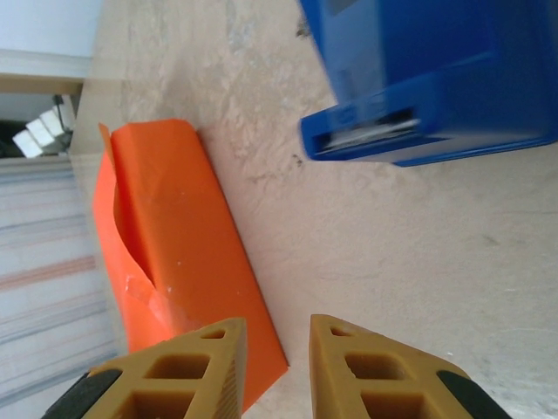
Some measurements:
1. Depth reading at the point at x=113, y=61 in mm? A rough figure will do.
About 444 mm
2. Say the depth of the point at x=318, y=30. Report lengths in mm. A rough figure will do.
About 110 mm
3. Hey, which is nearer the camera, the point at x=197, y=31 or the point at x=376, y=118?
The point at x=376, y=118
